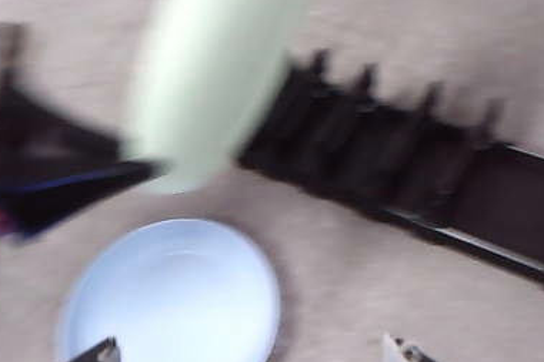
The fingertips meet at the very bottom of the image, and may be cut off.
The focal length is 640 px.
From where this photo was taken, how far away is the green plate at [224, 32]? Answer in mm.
Approximately 383 millimetres
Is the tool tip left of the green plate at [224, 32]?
No
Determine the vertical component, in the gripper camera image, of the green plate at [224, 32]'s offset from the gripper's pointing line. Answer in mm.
Up by 44 millimetres
